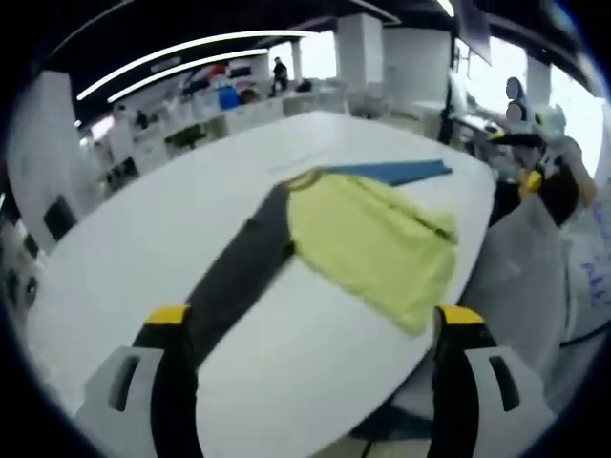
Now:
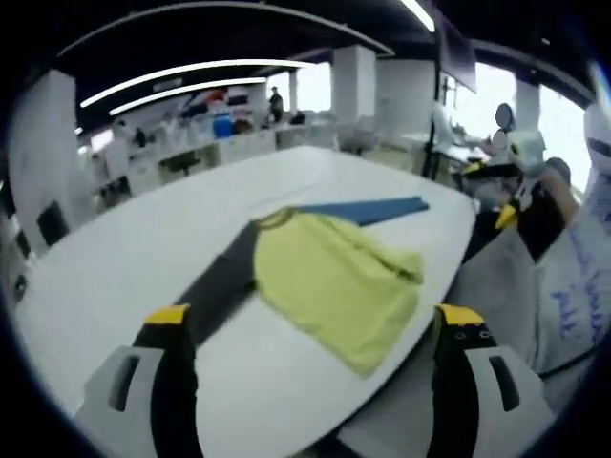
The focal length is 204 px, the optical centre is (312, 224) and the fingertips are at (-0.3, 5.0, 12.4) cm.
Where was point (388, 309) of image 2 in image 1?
[429, 268]
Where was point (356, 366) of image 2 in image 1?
[406, 326]
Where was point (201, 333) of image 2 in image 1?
[241, 303]
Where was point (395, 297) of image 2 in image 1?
[435, 256]
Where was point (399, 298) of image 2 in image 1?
[439, 257]
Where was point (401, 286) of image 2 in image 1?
[439, 246]
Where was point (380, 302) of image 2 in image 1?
[421, 262]
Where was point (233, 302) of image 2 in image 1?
[272, 267]
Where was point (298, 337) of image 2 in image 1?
[343, 298]
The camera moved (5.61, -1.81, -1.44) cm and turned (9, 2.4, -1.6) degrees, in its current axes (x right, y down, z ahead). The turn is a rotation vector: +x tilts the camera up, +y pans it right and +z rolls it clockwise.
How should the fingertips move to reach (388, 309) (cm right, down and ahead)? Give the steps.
Same point in image 1: (429, 268)
Lens distortion: too large to triangulate
Estimated depth ≈ 30.5 cm
Right of the camera ≈ 12.7 cm
Down from the camera ≈ 14.5 cm
Offset = (right, down, depth) - fingertips = (12.7, 14.5, 30.5) - (-0.3, 5.0, 12.4) = (13.0, 9.5, 18.1) cm
Between the fingers? no
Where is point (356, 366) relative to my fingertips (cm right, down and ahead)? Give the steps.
Same point in image 1: (406, 326)
Lens distortion: too large to triangulate
Estimated depth ≈ 22.6 cm
Right of the camera ≈ 6.1 cm
Down from the camera ≈ 19.8 cm
Offset = (right, down, depth) - fingertips = (6.1, 19.8, 22.6) - (-0.3, 5.0, 12.4) = (6.4, 14.8, 10.2) cm
Between the fingers? no
